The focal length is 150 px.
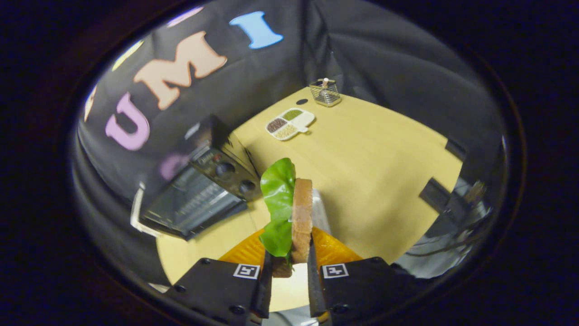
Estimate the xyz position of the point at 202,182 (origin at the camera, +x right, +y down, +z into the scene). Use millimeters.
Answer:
(-275, 49, 392)

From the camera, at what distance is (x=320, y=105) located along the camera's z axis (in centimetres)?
51.0

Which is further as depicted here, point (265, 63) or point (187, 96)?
point (265, 63)

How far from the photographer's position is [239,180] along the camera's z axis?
0.279 m

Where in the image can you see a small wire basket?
(325,92)

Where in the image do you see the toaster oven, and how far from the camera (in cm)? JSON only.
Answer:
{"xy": [203, 190], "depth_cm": 37.7}

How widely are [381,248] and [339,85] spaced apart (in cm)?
89.8

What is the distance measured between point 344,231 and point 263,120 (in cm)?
54.8

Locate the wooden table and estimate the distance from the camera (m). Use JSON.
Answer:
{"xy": [371, 163], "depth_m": 0.291}

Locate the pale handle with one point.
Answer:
[138,217]

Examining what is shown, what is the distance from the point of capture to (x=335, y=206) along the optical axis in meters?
0.263

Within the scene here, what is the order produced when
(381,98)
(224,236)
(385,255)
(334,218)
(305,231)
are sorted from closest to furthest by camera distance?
(305,231) < (385,255) < (334,218) < (224,236) < (381,98)

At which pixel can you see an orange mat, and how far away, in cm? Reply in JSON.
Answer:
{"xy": [332, 251], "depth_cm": 8.8}

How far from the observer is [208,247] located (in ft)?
1.012

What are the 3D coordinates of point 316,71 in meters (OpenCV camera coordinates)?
(0.124, -0.583, 0.607)

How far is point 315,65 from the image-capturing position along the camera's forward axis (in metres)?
0.578

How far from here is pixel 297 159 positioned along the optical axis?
391 millimetres

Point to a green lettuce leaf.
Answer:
[278, 199]

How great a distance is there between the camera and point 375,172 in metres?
0.271

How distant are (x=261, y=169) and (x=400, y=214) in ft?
1.179

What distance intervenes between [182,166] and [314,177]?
0.892 feet

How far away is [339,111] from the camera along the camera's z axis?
17.83 inches

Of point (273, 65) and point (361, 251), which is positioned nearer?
point (361, 251)
